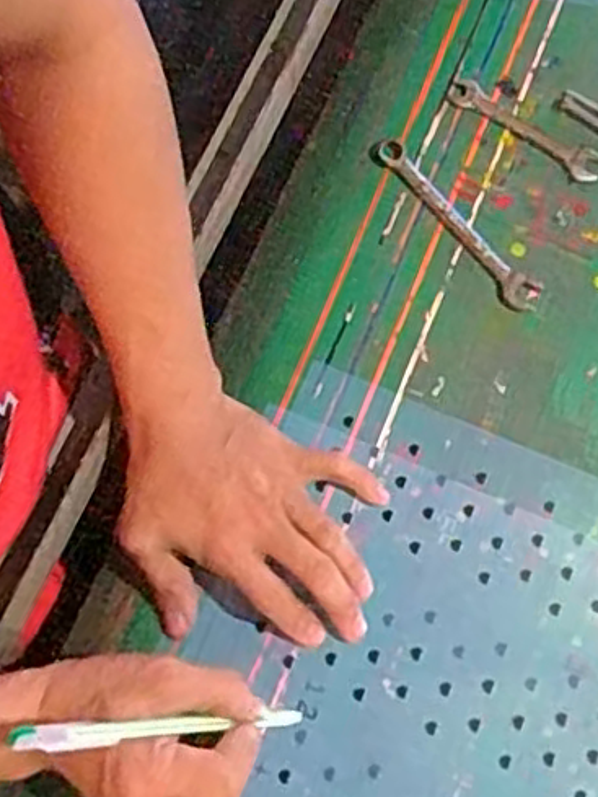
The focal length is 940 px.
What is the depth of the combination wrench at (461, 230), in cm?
61.6
